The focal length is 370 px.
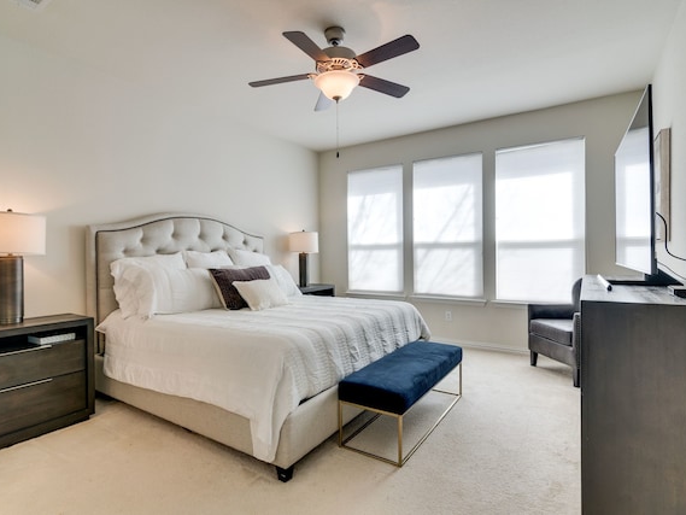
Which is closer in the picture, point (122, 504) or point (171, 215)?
point (122, 504)

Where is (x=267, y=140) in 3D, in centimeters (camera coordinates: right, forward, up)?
(-98, 477, 150)

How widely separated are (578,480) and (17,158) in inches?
160

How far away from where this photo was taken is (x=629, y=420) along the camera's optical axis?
4.00 ft

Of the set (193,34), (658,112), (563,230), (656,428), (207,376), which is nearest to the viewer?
(656,428)

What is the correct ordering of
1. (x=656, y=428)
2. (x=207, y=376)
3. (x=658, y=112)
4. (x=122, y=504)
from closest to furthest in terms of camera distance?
(x=656, y=428) → (x=122, y=504) → (x=207, y=376) → (x=658, y=112)

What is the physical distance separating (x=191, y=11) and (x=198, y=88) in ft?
3.86

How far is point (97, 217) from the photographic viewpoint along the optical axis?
310cm

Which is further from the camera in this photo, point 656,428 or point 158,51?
point 158,51

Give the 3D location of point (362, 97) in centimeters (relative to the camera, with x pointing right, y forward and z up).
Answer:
(19, 364, 157)

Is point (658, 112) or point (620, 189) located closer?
point (620, 189)

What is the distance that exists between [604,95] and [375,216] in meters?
2.77

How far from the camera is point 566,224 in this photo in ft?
13.0

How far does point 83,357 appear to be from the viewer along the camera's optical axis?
2.59 meters

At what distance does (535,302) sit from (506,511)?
2.87 m

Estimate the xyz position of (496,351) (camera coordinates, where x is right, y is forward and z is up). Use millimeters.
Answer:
(1747, 4291, -1075)

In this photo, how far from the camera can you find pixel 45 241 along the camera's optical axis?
2586 mm

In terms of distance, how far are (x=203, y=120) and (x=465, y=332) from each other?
12.6ft

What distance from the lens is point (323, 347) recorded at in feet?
7.16

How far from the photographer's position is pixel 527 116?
412cm

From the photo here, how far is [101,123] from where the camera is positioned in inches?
123

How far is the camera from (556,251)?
13.2ft

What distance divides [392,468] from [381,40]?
9.03 ft
